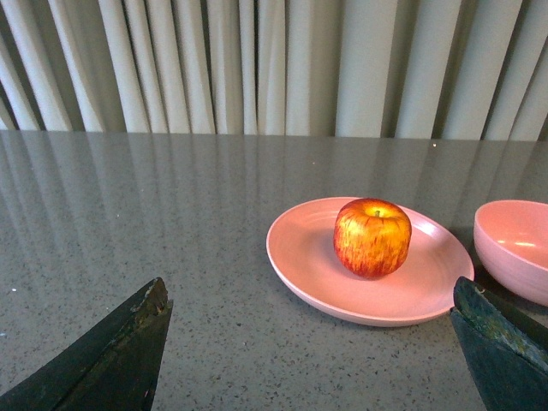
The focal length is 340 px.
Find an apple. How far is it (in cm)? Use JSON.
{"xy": [372, 235], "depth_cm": 29.0}
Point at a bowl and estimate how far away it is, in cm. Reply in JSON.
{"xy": [510, 227], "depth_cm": 36.3}
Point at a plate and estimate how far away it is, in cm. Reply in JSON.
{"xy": [413, 294], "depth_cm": 30.7}
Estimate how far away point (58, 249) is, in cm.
36.8
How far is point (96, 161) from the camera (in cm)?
59.1
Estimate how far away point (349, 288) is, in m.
0.31
